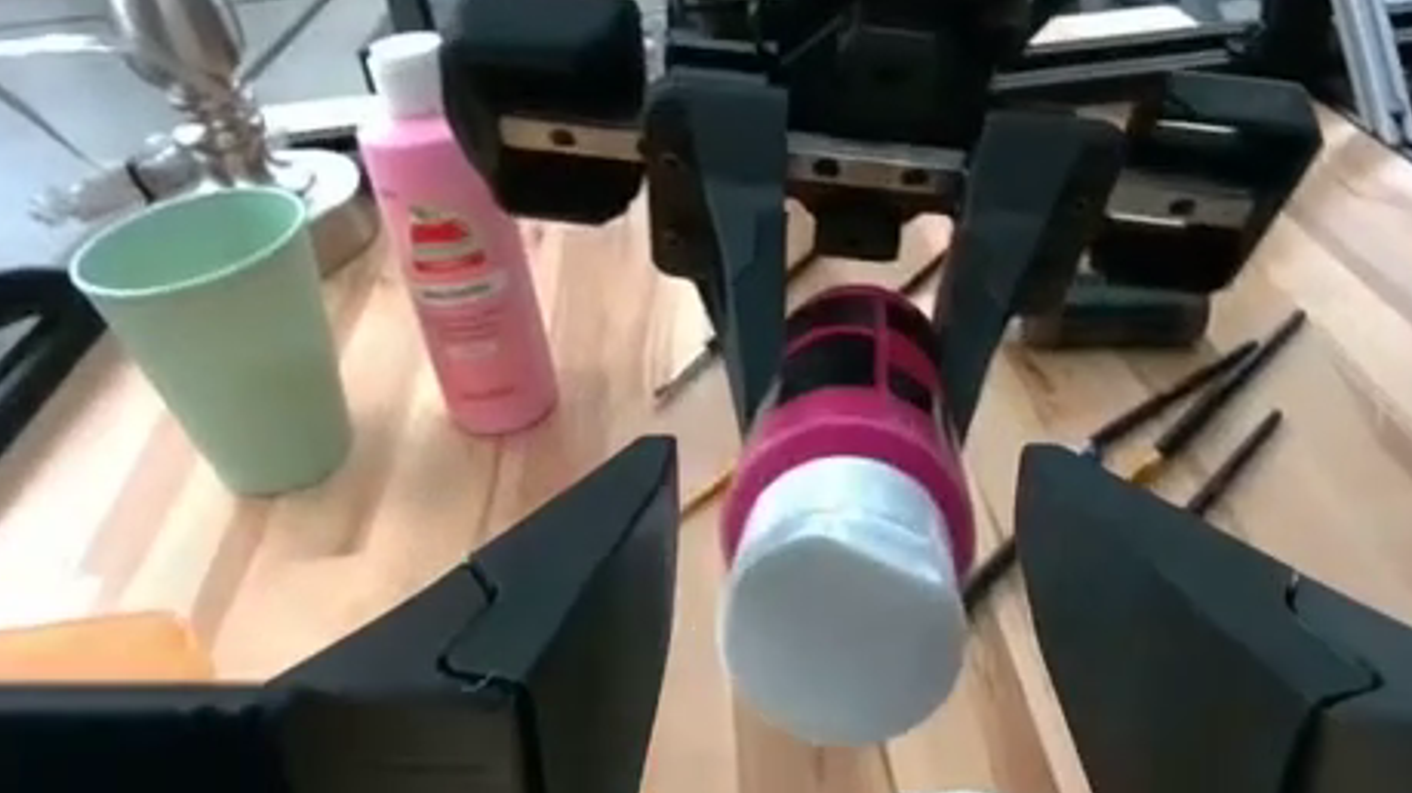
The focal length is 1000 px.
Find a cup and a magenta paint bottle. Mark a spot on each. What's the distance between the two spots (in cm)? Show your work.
Cup: at (226, 293), depth ~ 35.1 cm
Magenta paint bottle: at (850, 517), depth ~ 10.6 cm
Difference across the image ~ 20.2 cm
Depth difference = 35.1 - 10.6 = 24.5 cm
Straight-line distance = sqrt(difference across the image**2 + depth difference**2) = sqrt(20.2**2 + 24.5**2) = 31.8 cm
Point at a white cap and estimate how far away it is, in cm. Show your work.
Location: (841, 597)
Edges: (842, 459), (842, 742)
Size in pixels = 742 - 459 = 283 px
Physical size ~ 3.2 cm
Distance = focal length * physical size / size in pixels = 1000 * 3.2 / 283 = 11.3 cm
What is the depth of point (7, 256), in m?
2.517
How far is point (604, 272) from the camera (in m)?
0.537
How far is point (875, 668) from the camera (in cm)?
10.8
